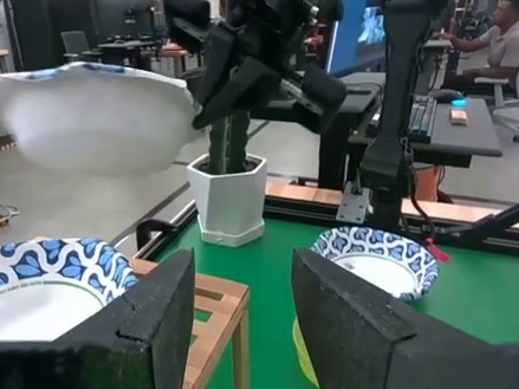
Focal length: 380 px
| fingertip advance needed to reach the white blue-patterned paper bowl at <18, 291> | 0.19 metres. |
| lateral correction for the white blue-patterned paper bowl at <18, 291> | 0.18 metres left. |
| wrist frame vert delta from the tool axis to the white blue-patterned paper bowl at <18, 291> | 0.14 metres down. |
